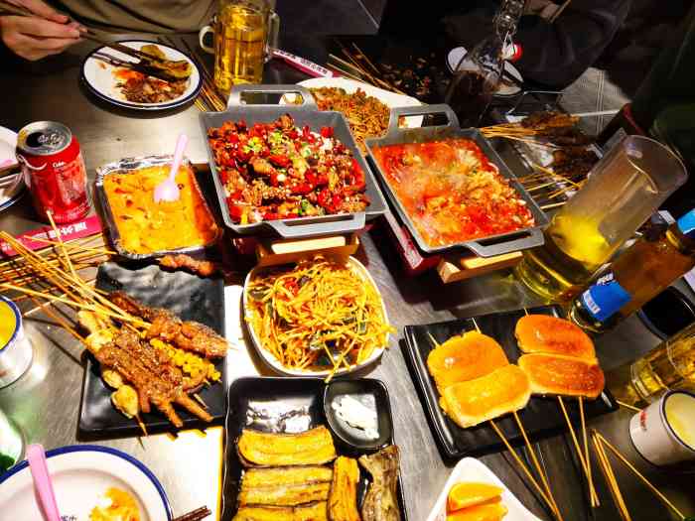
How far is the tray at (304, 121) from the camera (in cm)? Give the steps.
Edges: (208, 164), (368, 165)
Actual size: about 21.3 cm
Size in the image = sqrt((368 - 208)^2 + (165 - 164)^2) = 160 px
Focal length: about 500 px
Distance = focal length * actual size / size in the image = 500 * 21.3 / 160 = 66.6 cm
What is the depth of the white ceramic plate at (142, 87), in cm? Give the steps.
Edges: (81, 70), (202, 81)
Actual size: about 19.9 cm
Size in the image = sqrt((202 - 81)^2 + (81 - 70)^2) = 121 px
Distance = focal length * actual size / size in the image = 500 * 19.9 / 121 = 82.2 cm
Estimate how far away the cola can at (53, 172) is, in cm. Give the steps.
Edges: (38, 121), (70, 223)
Actual size: about 13.1 cm
Size in the image = sqrt((70 - 38)^2 + (223 - 121)^2) = 107 px
Distance = focal length * actual size / size in the image = 500 * 13.1 / 107 = 61.2 cm
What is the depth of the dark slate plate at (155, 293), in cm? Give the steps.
Edges: (150, 264), (150, 433)
Actual size: about 19.1 cm
Size in the image = 433 - 264 = 169 px
Distance = focal length * actual size / size in the image = 500 * 19.1 / 169 = 56.5 cm
